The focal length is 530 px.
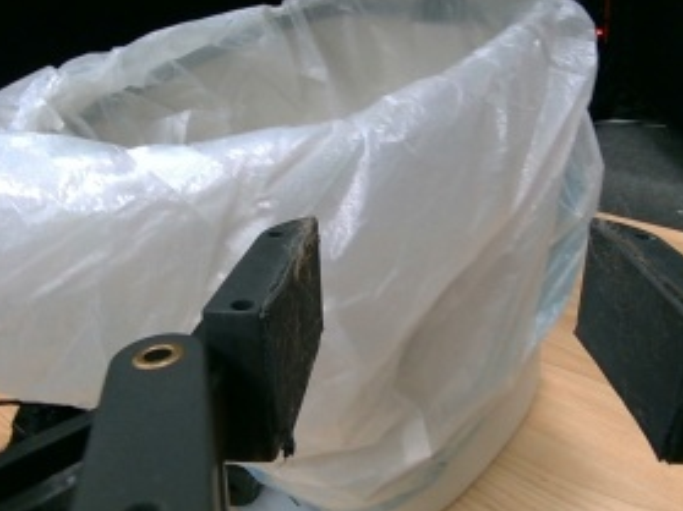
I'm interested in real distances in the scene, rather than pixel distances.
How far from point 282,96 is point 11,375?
20.0cm

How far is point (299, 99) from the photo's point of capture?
312 millimetres

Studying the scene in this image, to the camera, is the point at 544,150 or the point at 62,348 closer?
the point at 62,348

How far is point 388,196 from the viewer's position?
152 mm

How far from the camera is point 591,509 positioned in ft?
0.914

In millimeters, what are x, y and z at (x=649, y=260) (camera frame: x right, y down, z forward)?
(50, 1, 80)

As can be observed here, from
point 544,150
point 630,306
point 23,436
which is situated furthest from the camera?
point 23,436

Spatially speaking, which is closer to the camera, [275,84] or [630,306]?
[630,306]

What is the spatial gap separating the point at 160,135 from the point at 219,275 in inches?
5.73

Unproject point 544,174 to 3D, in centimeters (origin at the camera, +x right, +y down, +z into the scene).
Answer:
(7.4, -2.9, 18.4)

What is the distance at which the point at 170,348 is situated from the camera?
7.2 centimetres

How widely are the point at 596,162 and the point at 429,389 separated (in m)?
0.121

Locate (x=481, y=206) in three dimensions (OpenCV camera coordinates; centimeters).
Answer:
(4.6, -1.6, 16.9)

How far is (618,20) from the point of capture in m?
1.561

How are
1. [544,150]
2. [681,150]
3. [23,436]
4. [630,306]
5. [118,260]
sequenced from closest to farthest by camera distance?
[630,306]
[118,260]
[544,150]
[23,436]
[681,150]

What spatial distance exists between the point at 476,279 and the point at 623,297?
0.372ft

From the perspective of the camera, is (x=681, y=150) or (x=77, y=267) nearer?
(x=77, y=267)

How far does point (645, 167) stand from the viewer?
5.102 ft

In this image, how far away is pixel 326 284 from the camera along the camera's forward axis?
15.2 cm

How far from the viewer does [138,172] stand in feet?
0.468

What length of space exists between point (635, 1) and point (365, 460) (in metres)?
1.699

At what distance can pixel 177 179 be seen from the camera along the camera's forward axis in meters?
0.142

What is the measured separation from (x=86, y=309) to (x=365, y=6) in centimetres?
22.6
